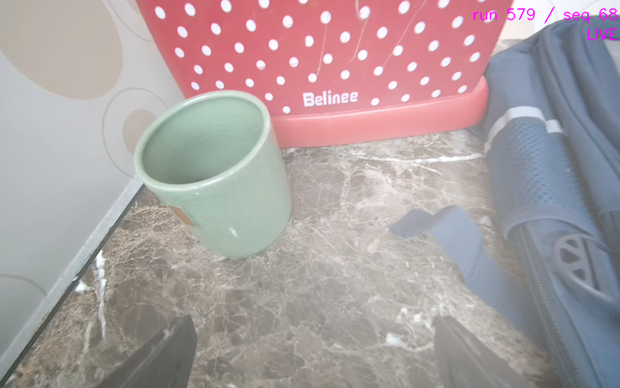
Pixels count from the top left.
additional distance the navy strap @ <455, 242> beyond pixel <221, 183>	2.8cm
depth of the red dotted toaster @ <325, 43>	16.4cm
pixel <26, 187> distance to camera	20.7cm
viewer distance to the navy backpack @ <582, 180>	15.2cm
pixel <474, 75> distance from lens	18.5cm
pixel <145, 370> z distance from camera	7.0cm
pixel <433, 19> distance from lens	15.4cm
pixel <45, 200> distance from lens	22.0cm
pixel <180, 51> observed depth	17.3cm
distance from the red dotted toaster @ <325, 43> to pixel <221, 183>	11.2cm
